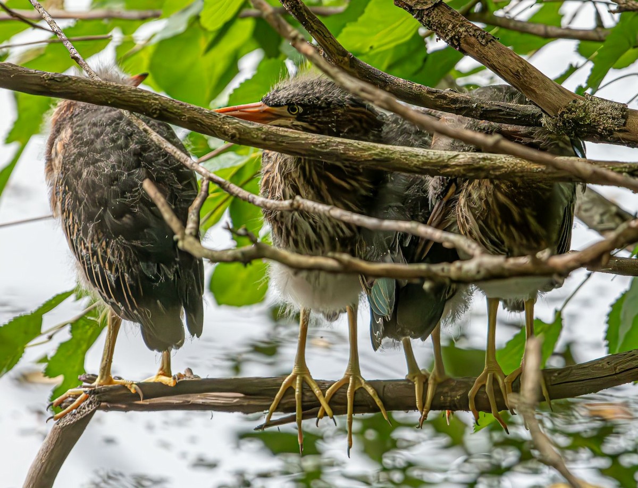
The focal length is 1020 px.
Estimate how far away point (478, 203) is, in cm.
55.3
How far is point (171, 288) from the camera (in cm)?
63.1
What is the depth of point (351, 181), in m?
0.602
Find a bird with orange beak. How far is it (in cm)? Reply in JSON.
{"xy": [326, 230], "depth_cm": 61.4}
